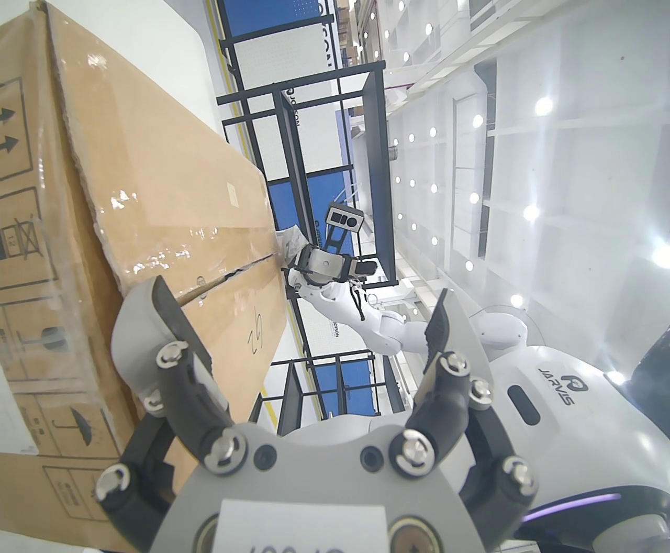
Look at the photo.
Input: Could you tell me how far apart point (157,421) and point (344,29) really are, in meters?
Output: 5.49
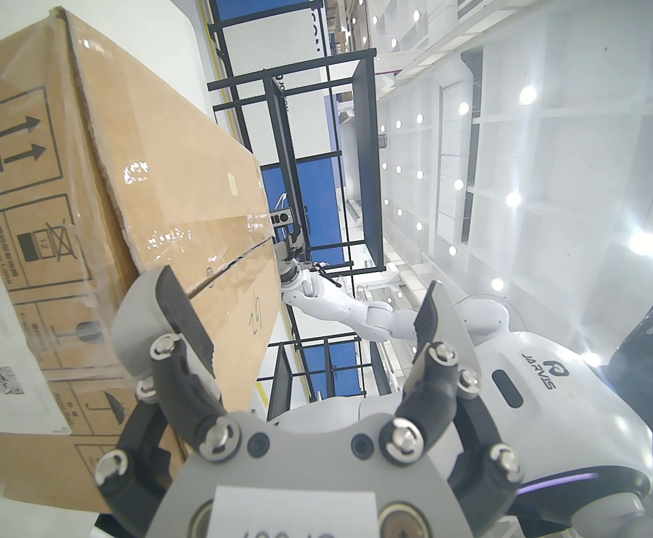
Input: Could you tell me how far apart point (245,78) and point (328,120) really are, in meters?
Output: 2.24
